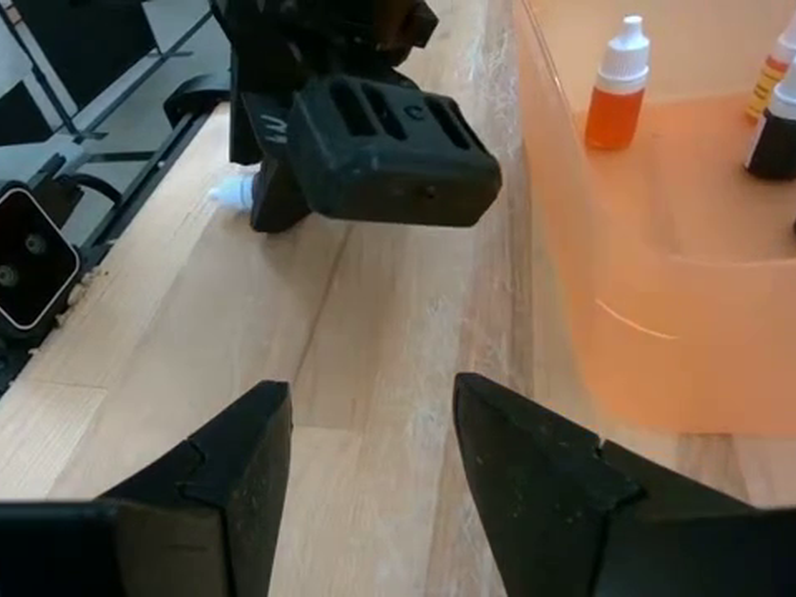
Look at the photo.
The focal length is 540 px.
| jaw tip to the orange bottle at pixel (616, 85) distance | 0.167 meters |
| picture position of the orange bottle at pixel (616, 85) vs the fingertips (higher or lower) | higher |
